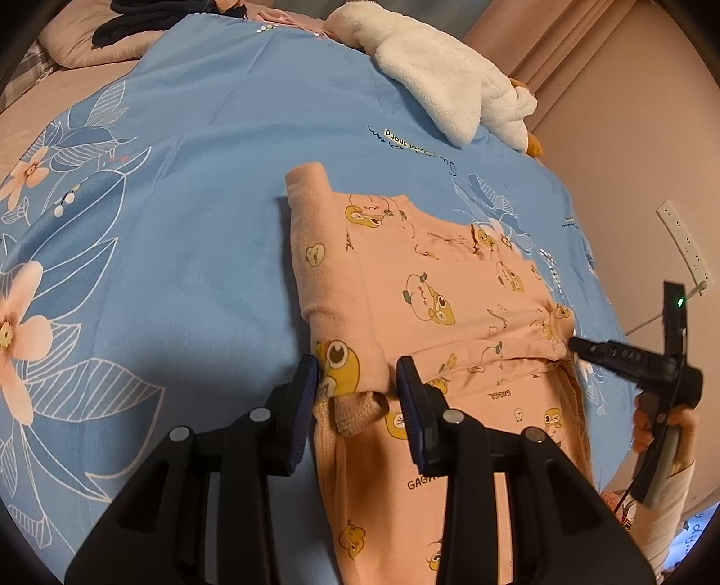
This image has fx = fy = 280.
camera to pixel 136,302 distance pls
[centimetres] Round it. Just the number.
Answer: 11
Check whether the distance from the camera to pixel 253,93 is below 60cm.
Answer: yes
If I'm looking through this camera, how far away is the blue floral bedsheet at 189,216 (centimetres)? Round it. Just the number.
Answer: 15
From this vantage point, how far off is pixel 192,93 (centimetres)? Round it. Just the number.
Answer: 23
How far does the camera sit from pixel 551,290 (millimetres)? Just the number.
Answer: 355
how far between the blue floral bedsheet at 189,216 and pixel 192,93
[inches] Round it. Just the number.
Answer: 9
